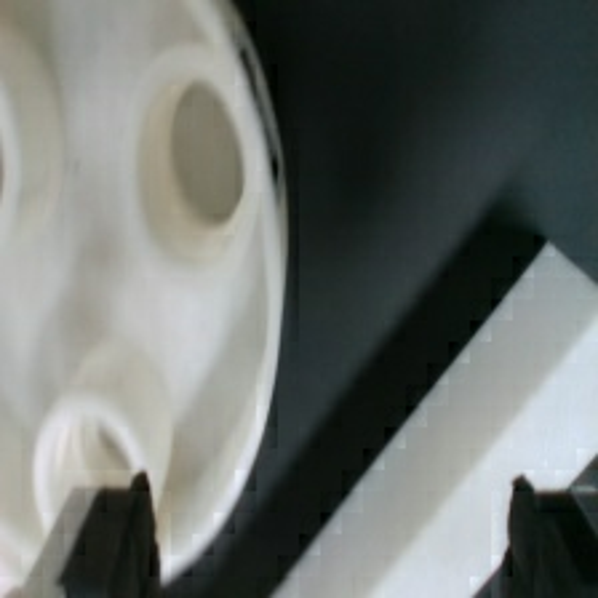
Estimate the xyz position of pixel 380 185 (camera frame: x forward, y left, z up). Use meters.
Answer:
(0.132, -0.024, 0.019)

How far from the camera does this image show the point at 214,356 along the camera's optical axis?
134 millimetres

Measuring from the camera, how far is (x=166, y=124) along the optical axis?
12.3 cm

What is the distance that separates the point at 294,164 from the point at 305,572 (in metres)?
0.082

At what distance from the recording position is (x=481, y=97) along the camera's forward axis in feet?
0.418

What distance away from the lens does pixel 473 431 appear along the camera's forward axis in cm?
12.3

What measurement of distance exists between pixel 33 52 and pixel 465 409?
0.447ft

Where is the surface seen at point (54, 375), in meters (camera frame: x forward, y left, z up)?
(0.134, 0.078, -0.014)

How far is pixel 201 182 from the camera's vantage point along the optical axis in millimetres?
129

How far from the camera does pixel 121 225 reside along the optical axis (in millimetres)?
126

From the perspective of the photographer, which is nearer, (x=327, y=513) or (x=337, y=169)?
(x=337, y=169)

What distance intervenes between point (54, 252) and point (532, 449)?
140 millimetres

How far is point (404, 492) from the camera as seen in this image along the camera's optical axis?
0.436 feet

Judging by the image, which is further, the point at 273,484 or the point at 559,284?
the point at 273,484

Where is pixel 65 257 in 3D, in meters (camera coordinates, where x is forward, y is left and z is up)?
(0.126, 0.071, 0.006)

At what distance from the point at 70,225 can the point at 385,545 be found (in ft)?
0.355

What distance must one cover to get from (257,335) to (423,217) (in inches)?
2.22

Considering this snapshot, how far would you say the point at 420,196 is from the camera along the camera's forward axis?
13.3cm

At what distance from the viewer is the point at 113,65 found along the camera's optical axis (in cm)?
11.8

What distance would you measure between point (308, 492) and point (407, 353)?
0.148 ft
